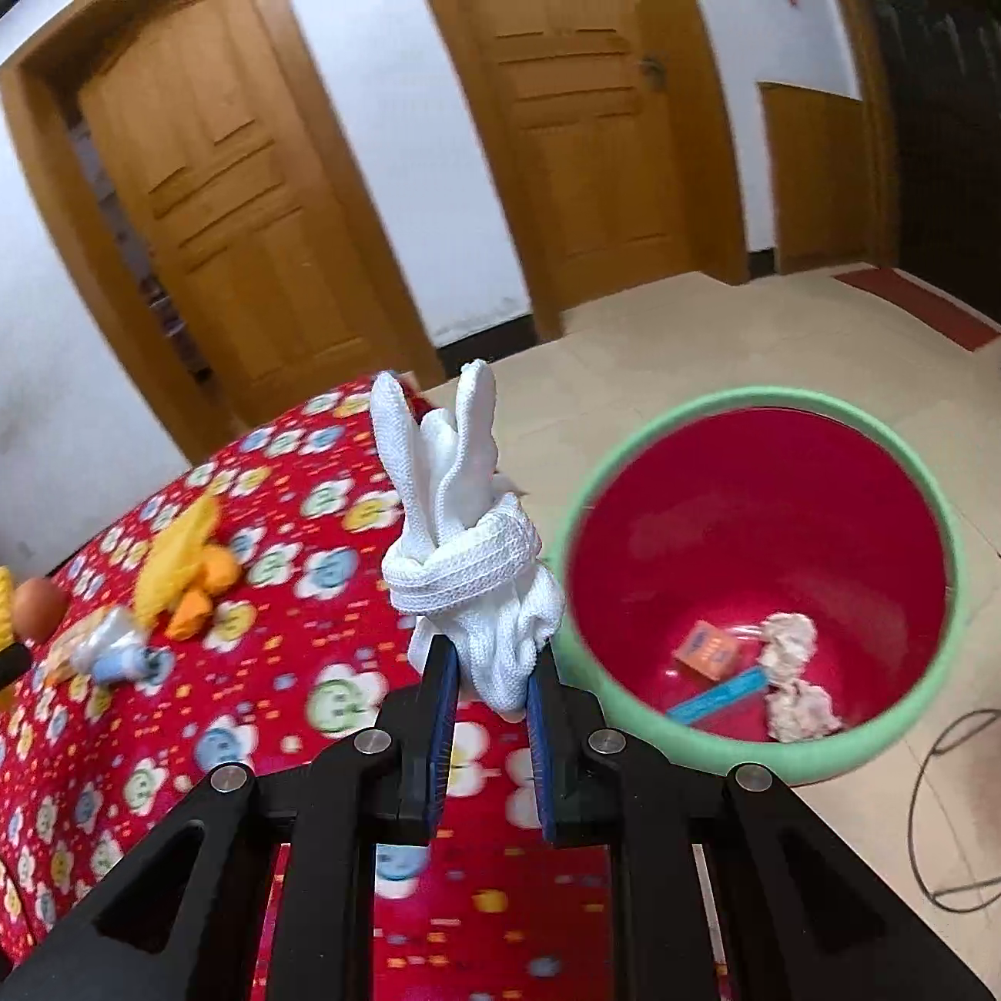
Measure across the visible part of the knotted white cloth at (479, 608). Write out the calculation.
Physical size ≈ 7.7 cm
Edges: (421, 422), (512, 713)
Apparent size = √((512 − 421)² + (713 − 422)²) = 305 px
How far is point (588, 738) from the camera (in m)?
0.078
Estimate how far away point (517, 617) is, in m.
0.111
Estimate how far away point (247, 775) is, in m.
0.064
